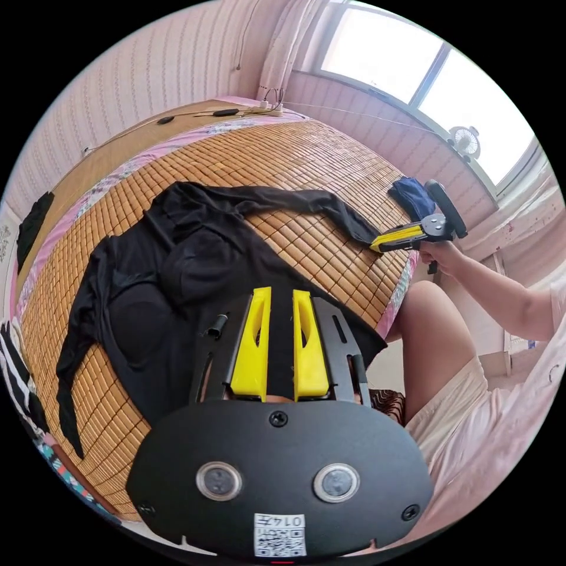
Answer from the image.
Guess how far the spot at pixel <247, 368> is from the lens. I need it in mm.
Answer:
Roughly 68 mm
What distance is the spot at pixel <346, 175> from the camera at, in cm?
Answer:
Roughly 47.5 cm
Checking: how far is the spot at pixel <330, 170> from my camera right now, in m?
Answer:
Roughly 0.468 m
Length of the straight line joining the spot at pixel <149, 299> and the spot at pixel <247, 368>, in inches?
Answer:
Roughly 9.9 in
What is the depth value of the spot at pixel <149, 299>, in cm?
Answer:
Roughly 21.4 cm
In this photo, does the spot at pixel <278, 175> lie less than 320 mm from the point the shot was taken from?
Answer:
No
